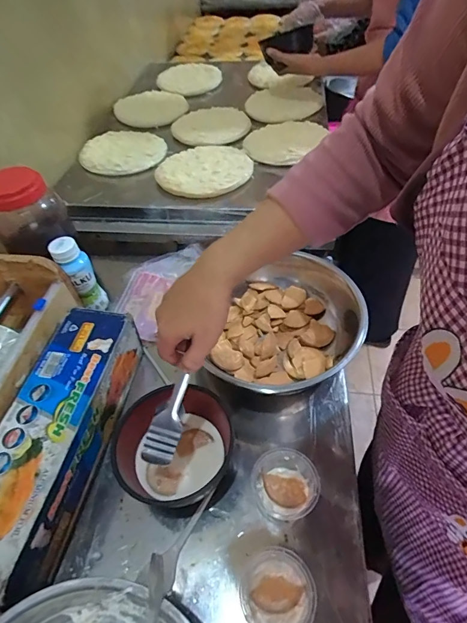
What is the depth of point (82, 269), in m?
0.607
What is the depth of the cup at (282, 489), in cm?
43.9
